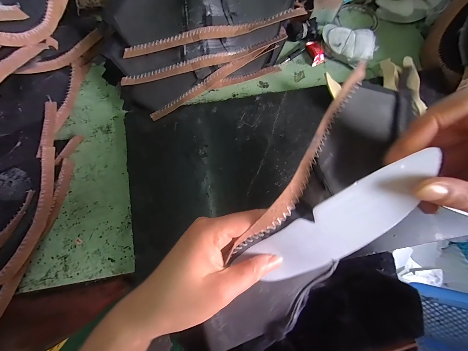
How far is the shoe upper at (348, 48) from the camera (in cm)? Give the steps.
Opposite edges: (323, 45), (375, 45)
Physical size: about 10.3 cm
Size in pixels = 375 - 323 = 52 px
Focal length: about 200 px
Distance from the camera = focal length * physical size / size in pixels = 200 * 10.3 / 52 = 39.6 cm
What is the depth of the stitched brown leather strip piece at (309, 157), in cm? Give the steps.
Opposite edges: (365, 67), (227, 264)
Physical size: about 19.7 cm
Size in pixels = sqrt((365 - 227)^2 + (264 - 67)^2) = 241 px
Distance from the camera = focal length * physical size / size in pixels = 200 * 19.7 / 241 = 16.3 cm
